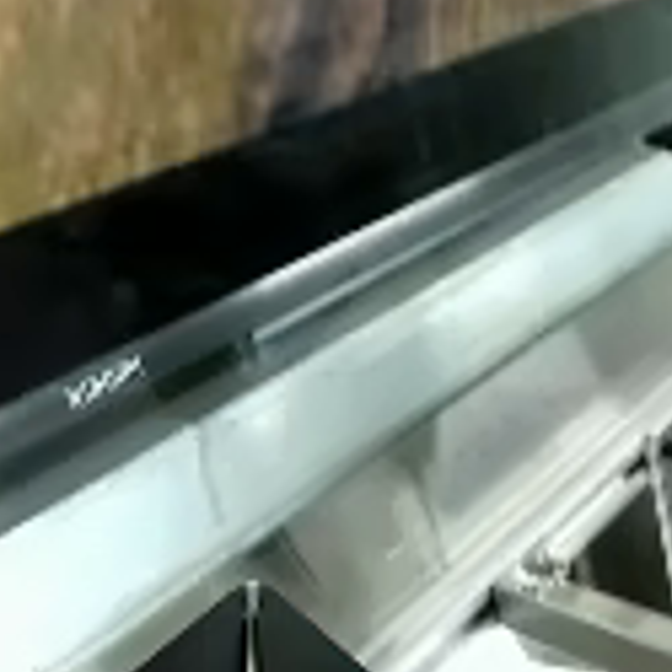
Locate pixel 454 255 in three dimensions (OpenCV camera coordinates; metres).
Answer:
(0.043, -0.029, 0.484)

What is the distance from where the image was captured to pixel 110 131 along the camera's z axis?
0.370 m

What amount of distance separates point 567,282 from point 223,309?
0.181 meters

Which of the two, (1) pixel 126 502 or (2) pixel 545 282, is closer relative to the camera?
(1) pixel 126 502

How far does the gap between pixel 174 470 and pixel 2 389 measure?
0.053 meters

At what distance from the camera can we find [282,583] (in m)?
0.390

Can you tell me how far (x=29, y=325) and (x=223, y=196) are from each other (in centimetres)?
8.6

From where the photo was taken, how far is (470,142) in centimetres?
51.0

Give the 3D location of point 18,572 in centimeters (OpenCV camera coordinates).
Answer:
(-7.9, 5.9, 31.5)

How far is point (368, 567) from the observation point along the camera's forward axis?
16.61 inches

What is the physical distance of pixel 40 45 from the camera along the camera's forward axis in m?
0.351

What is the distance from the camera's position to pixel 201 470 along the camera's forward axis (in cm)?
36.7

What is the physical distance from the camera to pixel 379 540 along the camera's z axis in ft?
1.399

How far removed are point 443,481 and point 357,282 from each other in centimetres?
7.6

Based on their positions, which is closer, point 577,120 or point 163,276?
point 163,276

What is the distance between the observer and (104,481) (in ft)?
1.114

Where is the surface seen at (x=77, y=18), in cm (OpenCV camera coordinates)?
(-7.1, -8.8, 36.1)

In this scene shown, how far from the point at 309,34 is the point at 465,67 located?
0.300 ft

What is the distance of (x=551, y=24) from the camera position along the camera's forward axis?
55.5 cm

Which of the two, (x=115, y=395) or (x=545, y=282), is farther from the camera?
(x=545, y=282)

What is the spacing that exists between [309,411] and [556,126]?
0.707 feet
